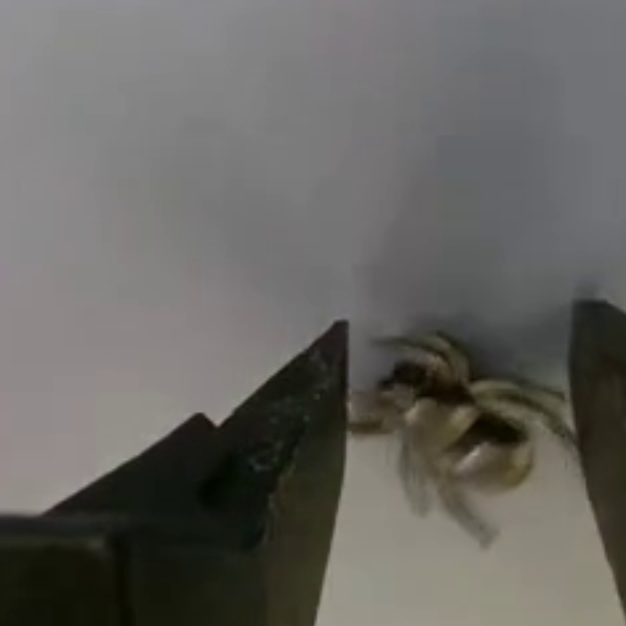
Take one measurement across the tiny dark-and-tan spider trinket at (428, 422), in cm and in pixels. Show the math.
Actual span ≈ 2.5 cm
Endpoints: (367, 392), (530, 472)
Apparent span = √((530 - 367)² + (472 - 392)²) = 182 px
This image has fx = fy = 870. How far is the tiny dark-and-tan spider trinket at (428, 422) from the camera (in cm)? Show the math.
Distance = focal length × actual span / apparent span = 870 × 2.5 / 182 = 12.0 cm
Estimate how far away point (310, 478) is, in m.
0.077
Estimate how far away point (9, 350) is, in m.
0.121
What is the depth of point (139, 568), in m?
0.037
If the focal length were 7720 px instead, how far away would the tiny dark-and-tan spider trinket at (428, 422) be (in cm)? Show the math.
Distance = focal length × actual span / apparent span = 7720 × 2.5 / 182 = 106.0 cm
